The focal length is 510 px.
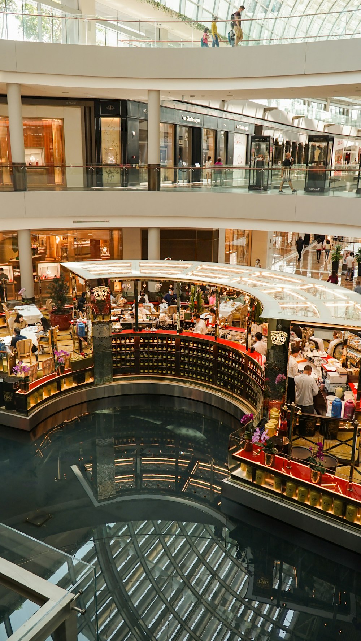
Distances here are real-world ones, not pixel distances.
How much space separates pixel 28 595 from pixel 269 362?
229 inches

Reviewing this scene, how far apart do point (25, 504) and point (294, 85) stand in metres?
13.7

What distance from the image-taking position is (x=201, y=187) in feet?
55.6

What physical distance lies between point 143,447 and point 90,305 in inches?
144

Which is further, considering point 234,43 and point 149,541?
point 234,43

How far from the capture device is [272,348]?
28.3 feet

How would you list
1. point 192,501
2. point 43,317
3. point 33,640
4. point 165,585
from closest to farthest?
1. point 33,640
2. point 165,585
3. point 192,501
4. point 43,317

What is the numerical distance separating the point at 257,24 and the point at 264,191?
620cm

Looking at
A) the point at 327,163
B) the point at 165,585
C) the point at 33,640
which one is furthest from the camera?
the point at 327,163

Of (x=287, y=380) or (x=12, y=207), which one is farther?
(x=12, y=207)

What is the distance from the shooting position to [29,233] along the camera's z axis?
1722 centimetres

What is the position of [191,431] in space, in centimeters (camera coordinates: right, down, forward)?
(23, 229, 1052)

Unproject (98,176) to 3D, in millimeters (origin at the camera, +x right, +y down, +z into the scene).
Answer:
(-2715, -4747, 16844)

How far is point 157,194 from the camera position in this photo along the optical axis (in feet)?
56.2

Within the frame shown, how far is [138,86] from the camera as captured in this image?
53.4 feet

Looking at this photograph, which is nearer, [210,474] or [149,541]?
[149,541]

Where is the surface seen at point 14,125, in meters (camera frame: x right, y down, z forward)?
(-5.24, -6.18, 16.17)

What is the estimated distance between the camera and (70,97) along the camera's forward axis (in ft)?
63.6

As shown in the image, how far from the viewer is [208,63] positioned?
1582cm

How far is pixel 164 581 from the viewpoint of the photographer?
6719mm

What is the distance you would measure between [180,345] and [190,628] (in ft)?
22.1

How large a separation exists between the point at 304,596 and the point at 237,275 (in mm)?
6897

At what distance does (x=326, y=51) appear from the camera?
14555mm
